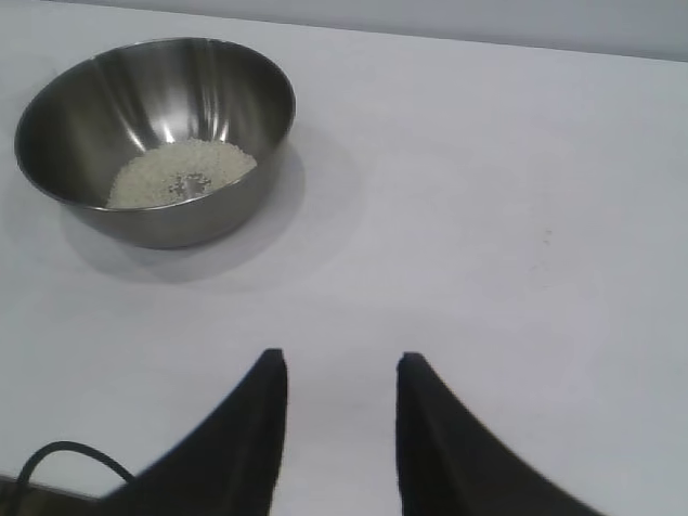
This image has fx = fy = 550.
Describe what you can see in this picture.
A metal bowl with some white rice in it sits on a white table, with two dark gripper fingers and a black cable at the bottom of the view.
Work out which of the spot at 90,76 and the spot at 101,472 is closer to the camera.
The spot at 101,472.
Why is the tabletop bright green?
It isn't green; it's white.
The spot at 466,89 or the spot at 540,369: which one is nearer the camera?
The spot at 540,369.
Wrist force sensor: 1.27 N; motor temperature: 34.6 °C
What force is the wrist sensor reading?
The wrist force sensor reads 1.27 N.
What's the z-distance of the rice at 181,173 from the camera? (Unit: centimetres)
48.8 centimeters.
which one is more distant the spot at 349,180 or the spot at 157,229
The spot at 349,180.
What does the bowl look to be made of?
It seems to be made of shiny metal, likely stainless steel.
